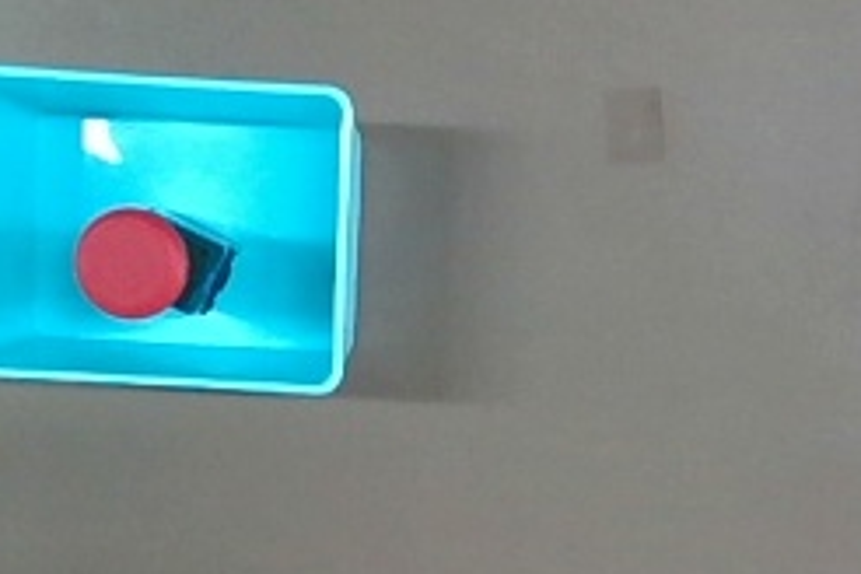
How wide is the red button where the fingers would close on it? 3.7 cm
